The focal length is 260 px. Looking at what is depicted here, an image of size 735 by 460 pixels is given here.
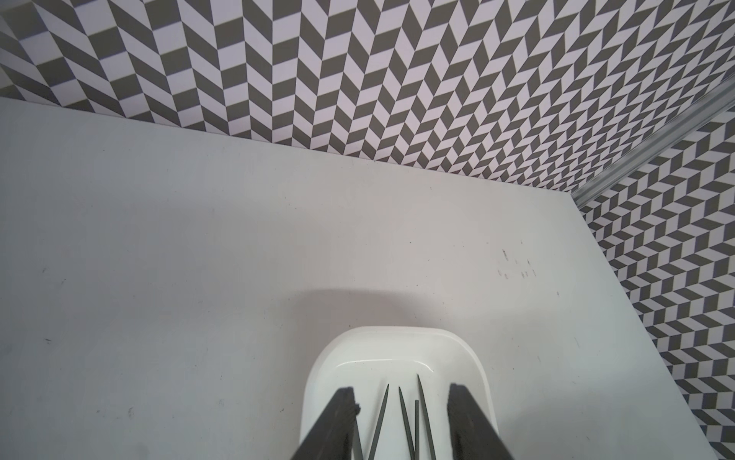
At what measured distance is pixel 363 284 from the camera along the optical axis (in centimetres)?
32.2

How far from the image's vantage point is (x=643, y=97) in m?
0.434

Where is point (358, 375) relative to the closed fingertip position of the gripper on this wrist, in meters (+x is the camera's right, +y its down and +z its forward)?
(-0.032, 0.075, 0.171)

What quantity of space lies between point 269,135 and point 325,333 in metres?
0.263

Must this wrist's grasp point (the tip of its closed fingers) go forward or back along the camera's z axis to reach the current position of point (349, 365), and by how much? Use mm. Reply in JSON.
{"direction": "forward", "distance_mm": 172}

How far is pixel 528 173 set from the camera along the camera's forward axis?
1.820 ft

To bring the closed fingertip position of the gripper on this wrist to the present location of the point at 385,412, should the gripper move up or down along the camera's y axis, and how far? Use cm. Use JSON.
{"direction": "down", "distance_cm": 10.7}

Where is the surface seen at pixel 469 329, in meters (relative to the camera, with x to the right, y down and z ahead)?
(0.109, 0.105, 0.351)

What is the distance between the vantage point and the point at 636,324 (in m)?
0.515

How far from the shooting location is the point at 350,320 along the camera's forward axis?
292mm

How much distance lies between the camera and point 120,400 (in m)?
0.197

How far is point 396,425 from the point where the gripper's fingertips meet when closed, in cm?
20.3

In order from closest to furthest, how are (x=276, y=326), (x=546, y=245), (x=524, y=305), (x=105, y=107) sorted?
(x=276, y=326)
(x=105, y=107)
(x=524, y=305)
(x=546, y=245)

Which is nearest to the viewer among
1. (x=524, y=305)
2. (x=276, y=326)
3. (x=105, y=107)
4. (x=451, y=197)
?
(x=276, y=326)

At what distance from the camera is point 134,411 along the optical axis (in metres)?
0.197

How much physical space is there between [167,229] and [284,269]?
12.1 cm

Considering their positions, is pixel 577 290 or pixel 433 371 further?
pixel 577 290

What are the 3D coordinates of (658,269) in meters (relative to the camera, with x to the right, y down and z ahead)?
(0.573, 0.044, 0.547)

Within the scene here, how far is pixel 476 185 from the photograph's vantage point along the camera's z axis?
0.518 metres

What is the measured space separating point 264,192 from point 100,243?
0.154m

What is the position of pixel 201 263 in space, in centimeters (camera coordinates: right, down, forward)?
(-19.2, 1.7, 26.2)

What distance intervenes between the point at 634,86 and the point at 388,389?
56.7 centimetres

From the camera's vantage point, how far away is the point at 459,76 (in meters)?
0.340

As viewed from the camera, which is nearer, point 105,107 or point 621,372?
point 105,107

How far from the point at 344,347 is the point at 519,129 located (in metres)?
0.436

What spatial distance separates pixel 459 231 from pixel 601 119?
32.2 cm

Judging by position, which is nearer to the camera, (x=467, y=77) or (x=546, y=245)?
(x=467, y=77)
